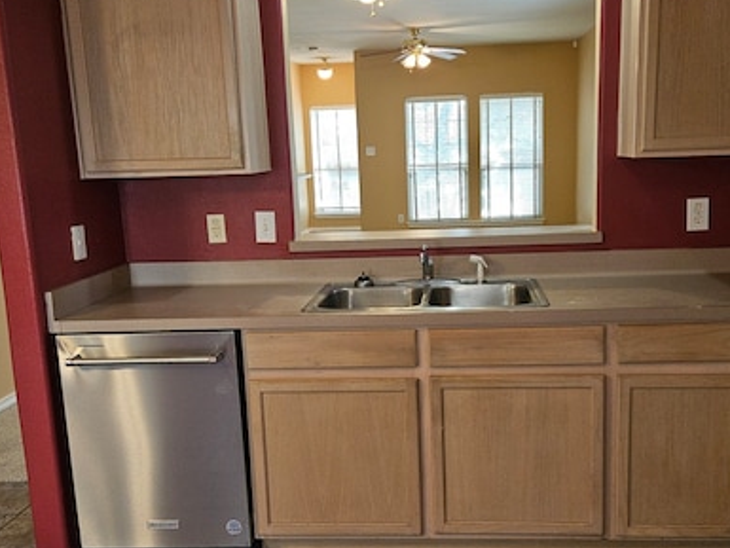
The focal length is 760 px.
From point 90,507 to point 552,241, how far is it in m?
1.91

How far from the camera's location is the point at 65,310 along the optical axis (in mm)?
2594

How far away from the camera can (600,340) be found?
7.68 feet

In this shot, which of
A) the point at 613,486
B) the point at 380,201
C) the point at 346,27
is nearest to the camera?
the point at 613,486

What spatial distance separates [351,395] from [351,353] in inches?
5.5

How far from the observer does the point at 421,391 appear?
245 cm

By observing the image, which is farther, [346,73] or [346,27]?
[346,73]

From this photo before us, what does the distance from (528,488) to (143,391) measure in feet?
4.25

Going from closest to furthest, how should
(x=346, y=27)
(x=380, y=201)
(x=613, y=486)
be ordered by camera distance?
(x=613, y=486)
(x=346, y=27)
(x=380, y=201)

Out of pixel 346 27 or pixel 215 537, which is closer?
pixel 215 537

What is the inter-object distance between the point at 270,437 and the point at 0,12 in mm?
1516

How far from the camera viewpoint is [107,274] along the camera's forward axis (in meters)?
2.95

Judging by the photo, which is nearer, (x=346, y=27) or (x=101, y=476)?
(x=101, y=476)

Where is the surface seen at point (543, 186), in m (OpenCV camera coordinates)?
(2.09, -1.01, 8.83)

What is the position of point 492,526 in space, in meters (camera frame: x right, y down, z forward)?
(0.42, 0.84, 2.48)

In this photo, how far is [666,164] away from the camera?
9.27 ft

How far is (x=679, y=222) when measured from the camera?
2847 millimetres

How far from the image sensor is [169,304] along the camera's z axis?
8.88 feet

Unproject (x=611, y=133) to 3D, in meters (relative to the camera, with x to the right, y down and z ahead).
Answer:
(0.93, -0.53, 2.84)

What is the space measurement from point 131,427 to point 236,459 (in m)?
0.36

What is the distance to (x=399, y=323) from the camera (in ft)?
7.94

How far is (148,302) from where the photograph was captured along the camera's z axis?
276 centimetres

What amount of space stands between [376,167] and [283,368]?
6.95 m
